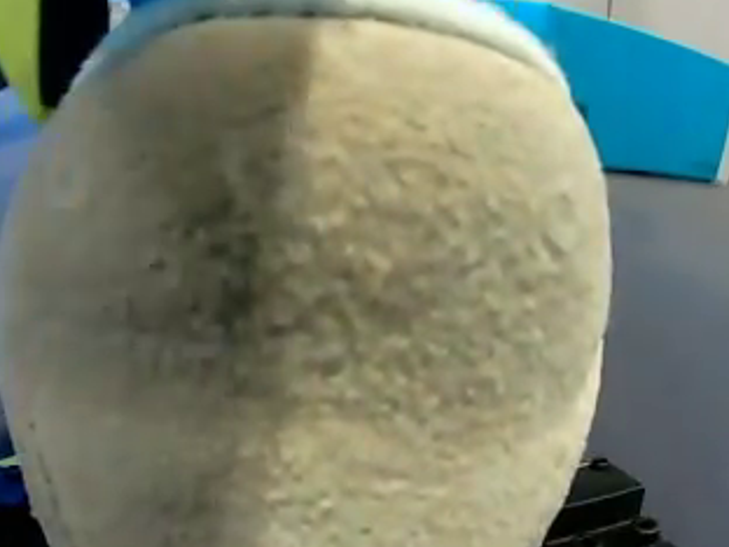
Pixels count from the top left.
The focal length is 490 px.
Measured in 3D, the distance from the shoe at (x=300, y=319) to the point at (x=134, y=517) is 3.0 cm.
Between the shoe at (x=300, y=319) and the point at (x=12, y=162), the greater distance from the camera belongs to the point at (x=12, y=162).
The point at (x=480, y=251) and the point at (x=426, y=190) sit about 0.9 cm from each other.
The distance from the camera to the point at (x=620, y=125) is 40.8 cm.
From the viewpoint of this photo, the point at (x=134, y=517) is 4.6 cm away.
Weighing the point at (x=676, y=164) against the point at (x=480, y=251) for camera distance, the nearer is the point at (x=480, y=251).
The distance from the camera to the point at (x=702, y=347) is 20.3 cm.
